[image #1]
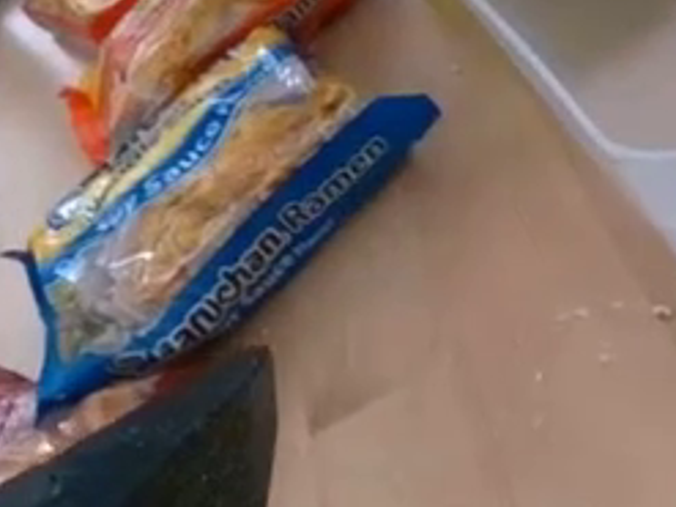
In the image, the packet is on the left.
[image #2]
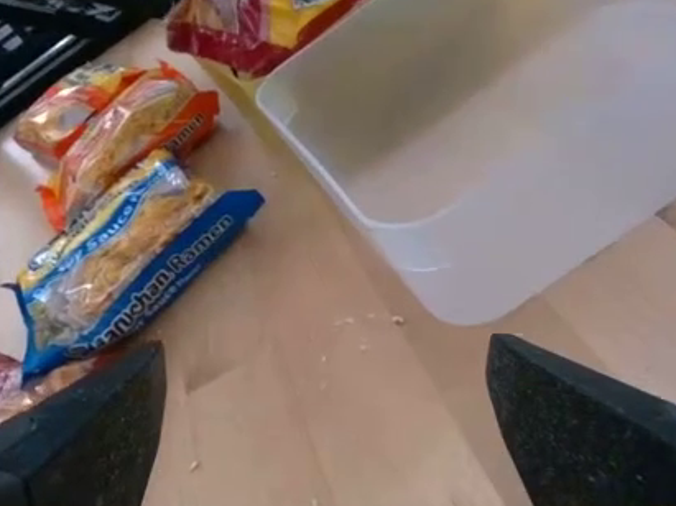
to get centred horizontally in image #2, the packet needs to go right.
